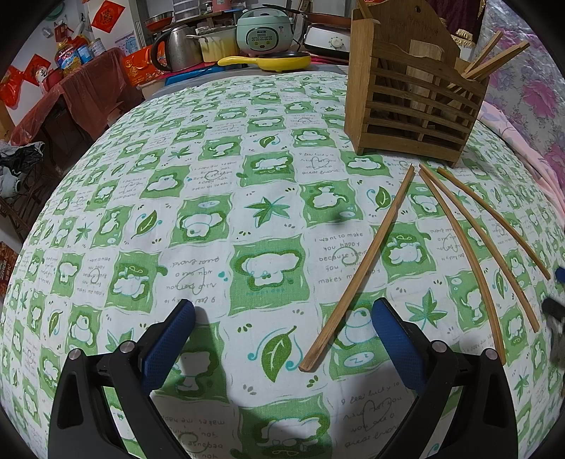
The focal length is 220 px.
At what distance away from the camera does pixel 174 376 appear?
8.8 cm

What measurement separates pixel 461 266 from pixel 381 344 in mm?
94

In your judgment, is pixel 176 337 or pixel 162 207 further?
pixel 162 207

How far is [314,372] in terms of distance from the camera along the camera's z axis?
0.09 meters

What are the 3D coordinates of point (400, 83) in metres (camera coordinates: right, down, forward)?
(0.105, -0.142, 0.136)

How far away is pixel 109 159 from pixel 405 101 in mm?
371

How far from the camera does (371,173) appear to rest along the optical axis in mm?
178

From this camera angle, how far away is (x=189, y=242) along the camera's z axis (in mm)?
137

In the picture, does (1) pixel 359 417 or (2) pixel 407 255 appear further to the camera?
(2) pixel 407 255

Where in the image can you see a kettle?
(176, 48)

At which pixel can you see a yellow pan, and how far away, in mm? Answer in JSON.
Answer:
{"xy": [275, 62], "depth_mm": 426}

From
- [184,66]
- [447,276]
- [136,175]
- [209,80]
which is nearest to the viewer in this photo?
[447,276]

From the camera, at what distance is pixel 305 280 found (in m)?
0.12

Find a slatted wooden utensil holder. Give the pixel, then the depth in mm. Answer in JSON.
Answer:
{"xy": [413, 95], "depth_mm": 139}

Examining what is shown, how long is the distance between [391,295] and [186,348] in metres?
0.12

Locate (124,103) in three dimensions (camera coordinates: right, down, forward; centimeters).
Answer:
(-139.8, -120.7, 123.6)

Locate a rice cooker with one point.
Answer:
(265,31)

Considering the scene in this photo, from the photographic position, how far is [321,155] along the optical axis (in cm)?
19.2

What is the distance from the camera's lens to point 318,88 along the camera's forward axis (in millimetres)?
324

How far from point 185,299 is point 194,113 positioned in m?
0.29

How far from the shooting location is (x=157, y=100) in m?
0.39
